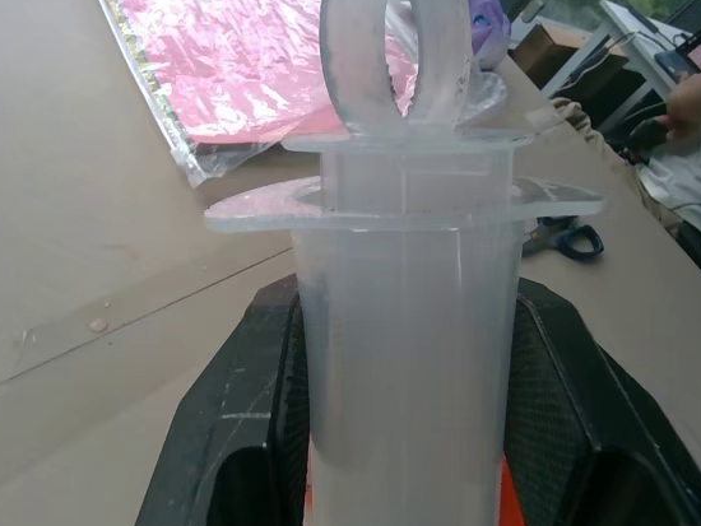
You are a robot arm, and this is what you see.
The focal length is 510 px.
Input: Depth to the syringe barrel at [405, 335], please.
Output: Around 73 mm.
Input: Would you say point [87, 428] or point [232, 408] is farther from the camera?
Output: Point [87, 428].
Input: In this picture, how far from the camera is point [478, 260]?
Output: Around 71 mm.
Input: need distance point [520, 398] to the syringe barrel at [405, 335]
Output: Around 21 mm.
Input: What distance is point [478, 310] from the camera at?
Output: Around 74 mm.
Input: Say whether point [520, 398] is located less than 140 mm from the camera that shot this.
Output: Yes.
